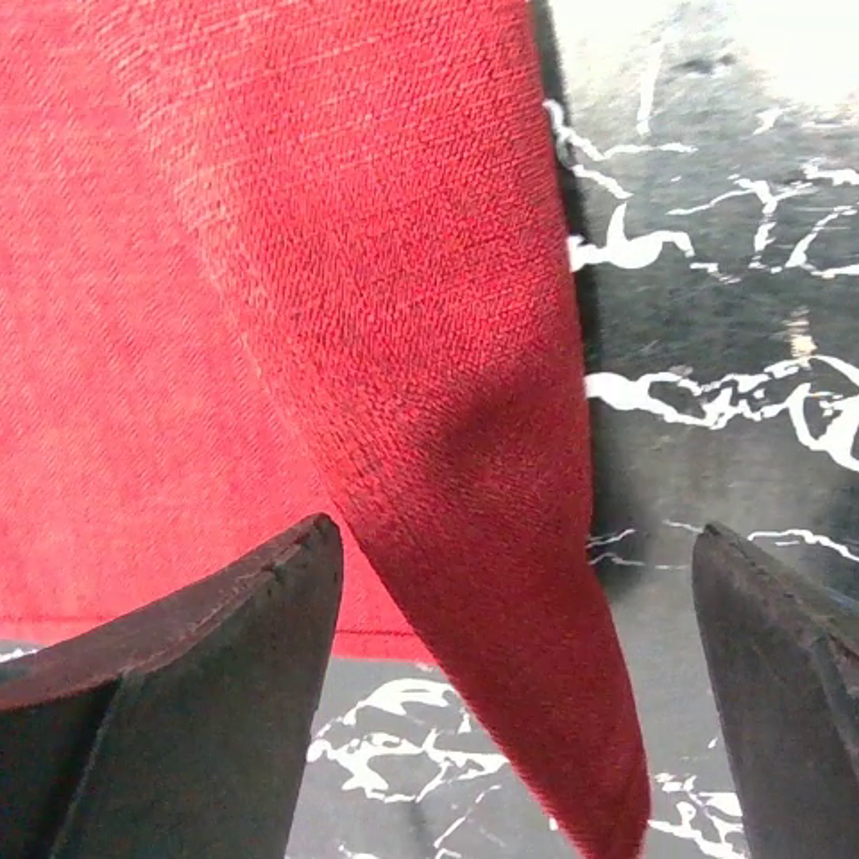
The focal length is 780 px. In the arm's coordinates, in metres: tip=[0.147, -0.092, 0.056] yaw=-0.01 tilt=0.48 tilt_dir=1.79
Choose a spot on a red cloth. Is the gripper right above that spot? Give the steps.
Red cloth: pixel (179, 312)
Spot straight below the gripper: (523, 489)
Gap right in the image ≈ -0.090 m
Gap up in the image ≈ 0.027 m
Image right, in the arm's axes = (cos(yaw), sin(yaw)) = (cos(-0.01), sin(-0.01)) = (1.000, -0.010)
Image up, in the arm's axes = (-sin(yaw), cos(yaw)) = (0.010, 1.000)
Move = gap right × image right + gap up × image up = -0.090 × (1.000, -0.010) + 0.027 × (0.010, 1.000) = (-0.090, 0.028) m
Target = tip + move = (0.147, -0.092) + (-0.090, 0.028) = (0.057, -0.064) m
Length of the move = √((-0.090)² + 0.028²) = 0.094 m
Lined up (within 0.02 m)? 0.094 ≥ 0.02, so no
